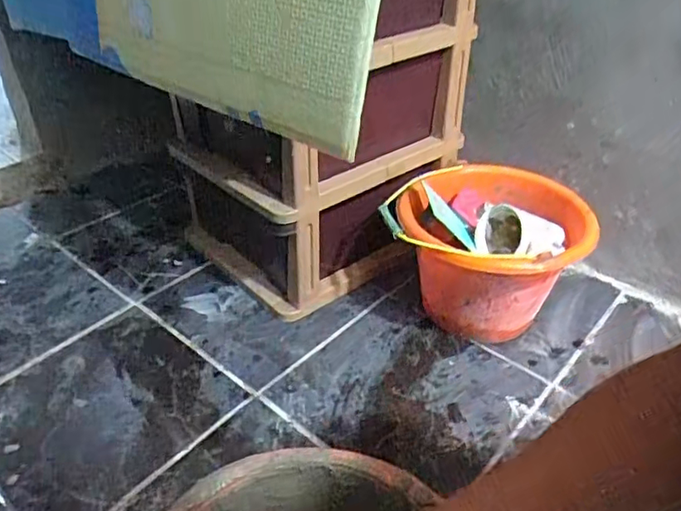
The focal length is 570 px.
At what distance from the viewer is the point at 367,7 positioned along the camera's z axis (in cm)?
47.7

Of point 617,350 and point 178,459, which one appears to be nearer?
point 178,459

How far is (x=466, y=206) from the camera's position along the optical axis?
946mm

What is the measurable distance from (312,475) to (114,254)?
2.360 feet

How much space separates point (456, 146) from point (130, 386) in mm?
666

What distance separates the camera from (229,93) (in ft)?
1.857

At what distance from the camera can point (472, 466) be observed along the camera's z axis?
71.6 cm

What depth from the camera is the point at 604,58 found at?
2.920 feet

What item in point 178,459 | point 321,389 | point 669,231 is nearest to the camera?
point 178,459

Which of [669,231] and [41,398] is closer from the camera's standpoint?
[41,398]

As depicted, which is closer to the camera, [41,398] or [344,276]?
[41,398]

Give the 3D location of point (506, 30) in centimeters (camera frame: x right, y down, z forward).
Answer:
(28.2, -38.3, 97.5)

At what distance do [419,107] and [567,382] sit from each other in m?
0.478

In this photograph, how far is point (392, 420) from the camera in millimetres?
774

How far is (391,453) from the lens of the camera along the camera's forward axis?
0.739 m

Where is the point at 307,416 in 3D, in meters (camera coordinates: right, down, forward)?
(-0.045, 0.216, 0.772)

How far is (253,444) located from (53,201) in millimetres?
781

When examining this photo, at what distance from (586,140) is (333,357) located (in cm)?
54.6

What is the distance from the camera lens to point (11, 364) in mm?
851

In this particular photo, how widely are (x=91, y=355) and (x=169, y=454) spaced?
22.9cm

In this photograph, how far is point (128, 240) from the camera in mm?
1122

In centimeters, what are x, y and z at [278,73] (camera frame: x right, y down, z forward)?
(-5.9, -17.3, 54.6)

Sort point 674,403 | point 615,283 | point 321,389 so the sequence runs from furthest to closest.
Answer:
1. point 615,283
2. point 321,389
3. point 674,403
